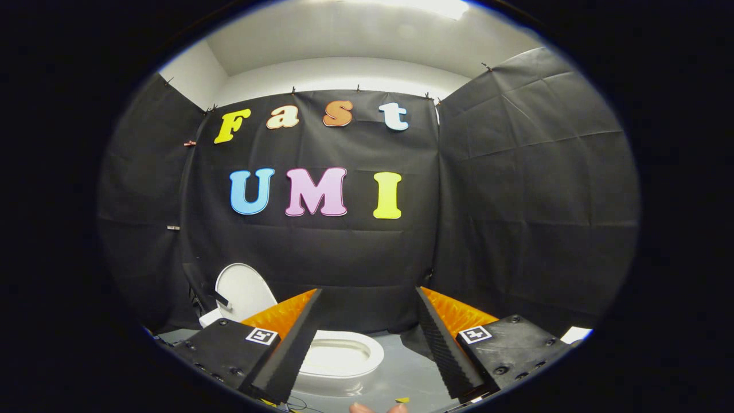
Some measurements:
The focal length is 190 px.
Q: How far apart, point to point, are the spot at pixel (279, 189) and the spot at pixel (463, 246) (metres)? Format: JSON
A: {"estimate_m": 1.158}
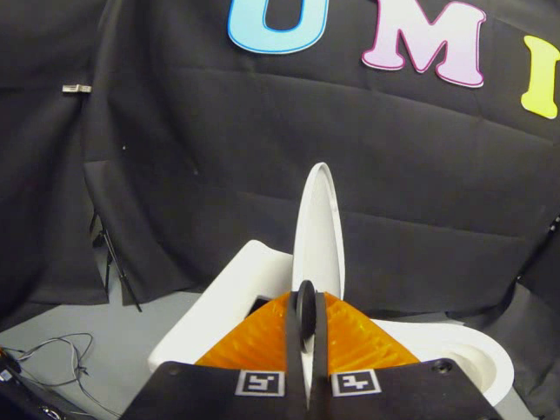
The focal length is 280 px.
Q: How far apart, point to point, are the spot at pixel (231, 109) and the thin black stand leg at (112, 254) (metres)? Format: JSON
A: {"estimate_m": 0.911}
